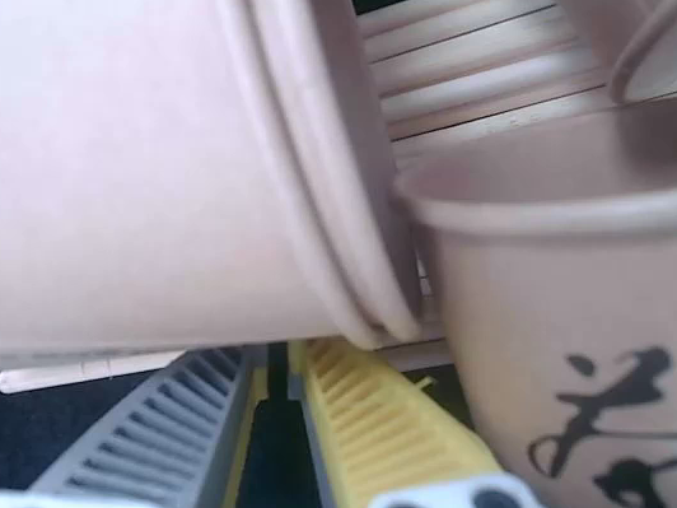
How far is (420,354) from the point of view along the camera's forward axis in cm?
17.8

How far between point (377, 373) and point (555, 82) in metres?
0.08

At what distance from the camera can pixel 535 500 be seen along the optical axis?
10.2cm

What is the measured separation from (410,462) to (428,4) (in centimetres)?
10.4

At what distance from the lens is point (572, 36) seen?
0.14m

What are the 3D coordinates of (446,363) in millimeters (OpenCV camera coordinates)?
(32, 33, 176)

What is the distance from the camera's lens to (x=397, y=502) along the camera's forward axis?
0.10 meters

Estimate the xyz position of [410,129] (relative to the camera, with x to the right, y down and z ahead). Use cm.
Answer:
(1.7, -3.0, 13.7)

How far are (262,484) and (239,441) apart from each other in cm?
1.1

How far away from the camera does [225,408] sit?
130 mm

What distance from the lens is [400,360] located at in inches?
7.04

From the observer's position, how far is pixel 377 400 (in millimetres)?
136

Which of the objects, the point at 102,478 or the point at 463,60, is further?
the point at 463,60

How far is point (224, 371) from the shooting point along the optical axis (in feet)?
0.47

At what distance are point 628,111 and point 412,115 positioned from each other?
0.243ft

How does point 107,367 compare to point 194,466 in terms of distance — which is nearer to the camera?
point 194,466
